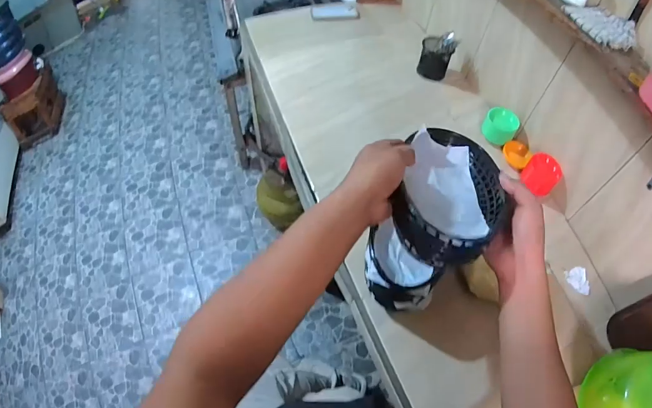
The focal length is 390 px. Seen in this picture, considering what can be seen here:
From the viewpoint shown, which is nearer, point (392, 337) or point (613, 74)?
point (613, 74)

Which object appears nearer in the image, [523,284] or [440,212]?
[523,284]

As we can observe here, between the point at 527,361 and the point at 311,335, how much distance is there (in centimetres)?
115.5

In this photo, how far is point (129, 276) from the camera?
1552 mm

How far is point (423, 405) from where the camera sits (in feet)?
1.836

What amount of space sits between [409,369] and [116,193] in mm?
1710

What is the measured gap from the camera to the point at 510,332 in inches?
15.43

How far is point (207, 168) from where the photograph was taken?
187.2cm

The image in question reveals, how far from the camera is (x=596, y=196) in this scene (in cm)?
67.0

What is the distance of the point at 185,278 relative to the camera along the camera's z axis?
1.536m

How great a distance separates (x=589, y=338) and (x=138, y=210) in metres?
1.814

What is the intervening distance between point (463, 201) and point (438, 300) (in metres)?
0.266

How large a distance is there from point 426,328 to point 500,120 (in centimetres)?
52.4

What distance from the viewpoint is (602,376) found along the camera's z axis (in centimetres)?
44.4

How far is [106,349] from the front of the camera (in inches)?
54.55

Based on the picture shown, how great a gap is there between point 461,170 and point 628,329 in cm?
47.0

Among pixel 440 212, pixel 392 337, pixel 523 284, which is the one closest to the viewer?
pixel 523 284

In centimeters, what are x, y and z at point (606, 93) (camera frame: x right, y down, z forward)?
(51.5, -24.2, 57.4)

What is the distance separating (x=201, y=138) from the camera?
6.509ft

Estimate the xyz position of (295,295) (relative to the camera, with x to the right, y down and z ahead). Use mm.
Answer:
(-30, 85, 356)

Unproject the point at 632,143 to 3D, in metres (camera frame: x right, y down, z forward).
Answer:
(0.559, -0.145, 0.551)

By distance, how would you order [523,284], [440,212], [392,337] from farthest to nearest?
[392,337], [440,212], [523,284]
